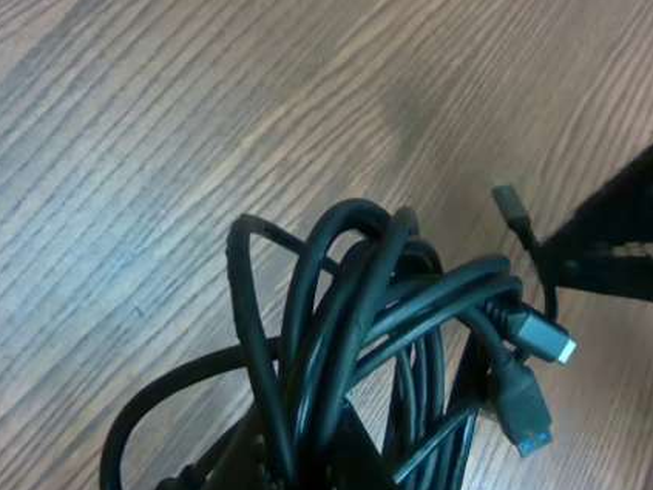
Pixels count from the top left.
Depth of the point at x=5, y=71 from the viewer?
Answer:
From where the picture was taken, the point at x=5, y=71 is about 0.248 meters away.
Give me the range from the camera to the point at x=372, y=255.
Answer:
The distance from the camera to the point at x=372, y=255 comes out to 0.100 meters.
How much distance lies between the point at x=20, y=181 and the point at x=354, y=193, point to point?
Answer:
The point at x=354, y=193 lies at a distance from the point at x=20, y=181 of about 0.179 meters.
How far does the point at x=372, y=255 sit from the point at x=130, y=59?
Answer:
The distance from the point at x=130, y=59 to the point at x=372, y=255 is 0.234 meters.
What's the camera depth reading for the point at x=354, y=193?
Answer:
The depth of the point at x=354, y=193 is 0.305 meters.
